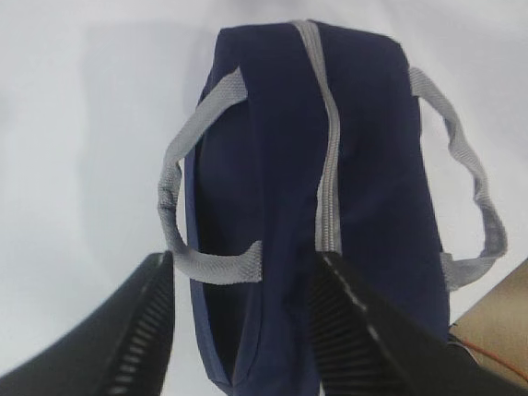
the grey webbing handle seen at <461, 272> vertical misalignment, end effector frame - 9.0 cm down.
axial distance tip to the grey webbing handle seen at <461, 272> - 13.8 cm.
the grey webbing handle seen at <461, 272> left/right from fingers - 13.7 cm to the right.
